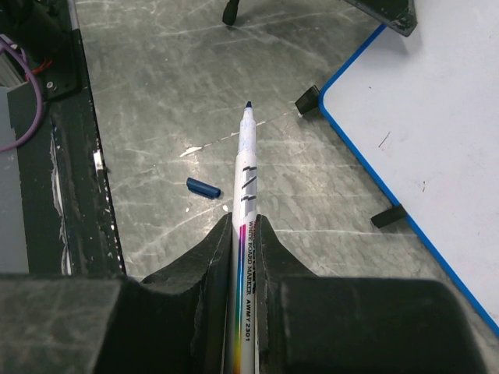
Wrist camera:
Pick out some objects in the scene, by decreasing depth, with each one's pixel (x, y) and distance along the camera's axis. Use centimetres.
blue marker cap: [207, 191]; 35.4 cm
whiteboard with blue edge: [419, 112]; 26.9 cm

